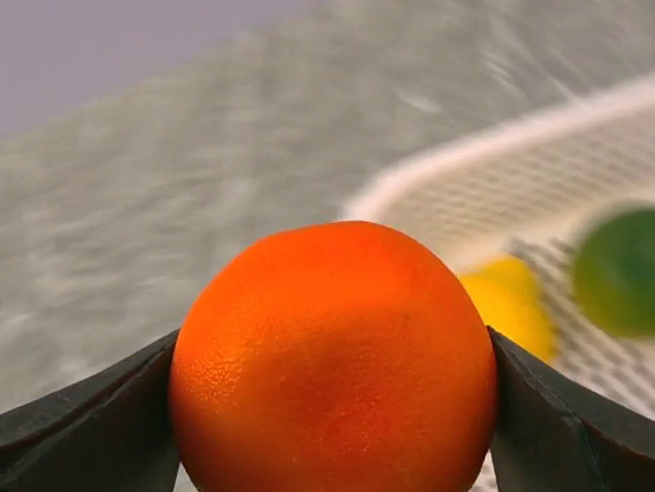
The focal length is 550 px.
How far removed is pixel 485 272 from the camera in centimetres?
29.2

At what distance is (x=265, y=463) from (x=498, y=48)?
15.42 inches

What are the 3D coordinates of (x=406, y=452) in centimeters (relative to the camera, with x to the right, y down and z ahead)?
(1.5, 3.9, 10.1)

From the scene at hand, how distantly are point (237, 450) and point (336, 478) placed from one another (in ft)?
0.065

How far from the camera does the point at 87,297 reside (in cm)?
44.3

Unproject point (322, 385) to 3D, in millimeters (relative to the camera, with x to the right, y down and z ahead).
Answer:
(-1, 27, 103)

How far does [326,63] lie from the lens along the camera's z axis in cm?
45.9

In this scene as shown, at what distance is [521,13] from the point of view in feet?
1.379

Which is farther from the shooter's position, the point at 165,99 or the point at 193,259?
the point at 165,99

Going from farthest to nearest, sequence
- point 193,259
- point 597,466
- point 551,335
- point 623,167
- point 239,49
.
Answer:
point 239,49, point 193,259, point 623,167, point 551,335, point 597,466

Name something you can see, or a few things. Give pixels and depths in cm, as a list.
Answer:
- yellow fruit [513,301]: 27.9 cm
- orange fruit [335,385]: 10.3 cm
- green fruit [641,269]: 26.2 cm

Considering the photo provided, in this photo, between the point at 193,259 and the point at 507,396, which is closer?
the point at 507,396

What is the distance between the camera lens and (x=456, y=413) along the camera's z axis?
4.17 inches

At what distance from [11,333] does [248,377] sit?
0.425 meters

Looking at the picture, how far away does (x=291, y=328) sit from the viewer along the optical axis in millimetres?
105

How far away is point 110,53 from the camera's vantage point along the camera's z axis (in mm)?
495

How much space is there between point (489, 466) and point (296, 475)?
0.234 m

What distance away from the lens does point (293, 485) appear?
0.331 feet
